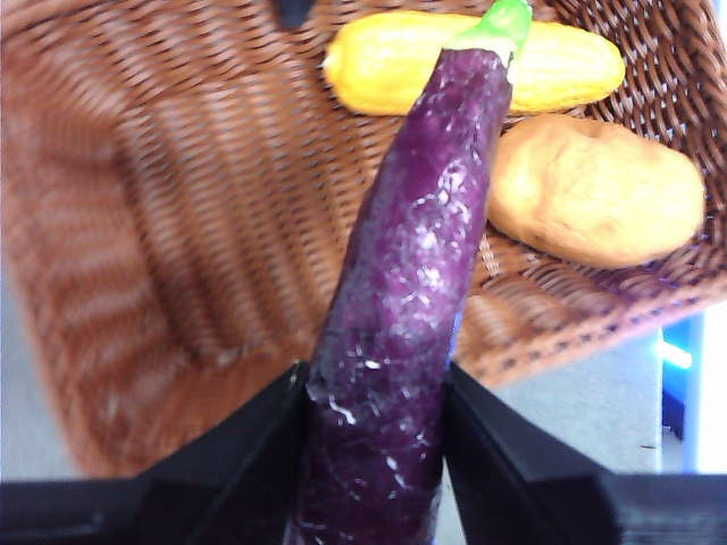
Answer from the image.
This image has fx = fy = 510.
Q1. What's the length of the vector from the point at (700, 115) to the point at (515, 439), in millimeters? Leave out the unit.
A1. 215

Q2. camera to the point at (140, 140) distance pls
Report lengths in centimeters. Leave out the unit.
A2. 25.6

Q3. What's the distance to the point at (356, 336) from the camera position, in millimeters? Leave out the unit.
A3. 104

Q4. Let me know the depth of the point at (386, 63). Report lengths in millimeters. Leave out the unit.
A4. 229

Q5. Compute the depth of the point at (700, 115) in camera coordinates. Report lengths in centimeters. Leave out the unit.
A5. 23.4

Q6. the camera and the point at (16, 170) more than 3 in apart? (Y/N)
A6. Y

